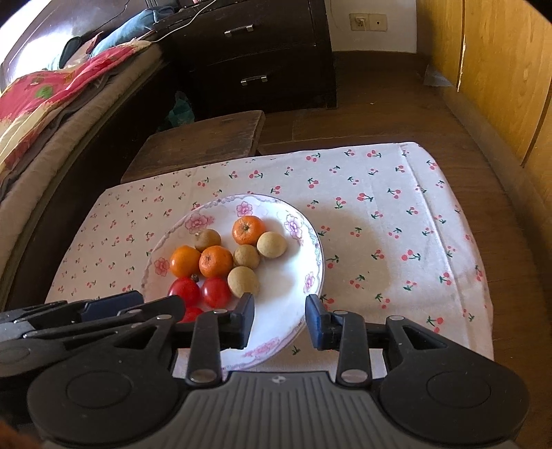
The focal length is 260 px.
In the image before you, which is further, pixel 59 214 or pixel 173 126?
pixel 173 126

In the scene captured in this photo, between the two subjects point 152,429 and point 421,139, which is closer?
point 152,429

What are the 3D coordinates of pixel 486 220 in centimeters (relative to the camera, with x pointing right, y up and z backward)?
(53.8, 5.1, -50.1)

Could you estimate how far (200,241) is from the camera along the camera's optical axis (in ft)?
0.856

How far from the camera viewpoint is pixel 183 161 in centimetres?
41.1

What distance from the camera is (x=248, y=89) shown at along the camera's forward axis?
811mm

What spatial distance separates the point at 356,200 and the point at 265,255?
0.408 ft

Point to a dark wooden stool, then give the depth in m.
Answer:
[203, 141], 0.434 m

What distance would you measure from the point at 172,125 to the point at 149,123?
0.127m

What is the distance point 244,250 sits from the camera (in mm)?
244

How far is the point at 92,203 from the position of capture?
462mm

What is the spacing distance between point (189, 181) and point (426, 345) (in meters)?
0.377

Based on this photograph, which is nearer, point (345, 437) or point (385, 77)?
point (345, 437)

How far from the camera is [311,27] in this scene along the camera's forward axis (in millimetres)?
602

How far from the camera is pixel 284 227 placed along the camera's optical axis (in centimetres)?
26.2

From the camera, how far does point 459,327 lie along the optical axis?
17.5 centimetres

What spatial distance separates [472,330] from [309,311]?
0.555 ft

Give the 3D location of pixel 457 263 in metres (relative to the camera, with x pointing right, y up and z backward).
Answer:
(0.175, -0.023, -0.207)
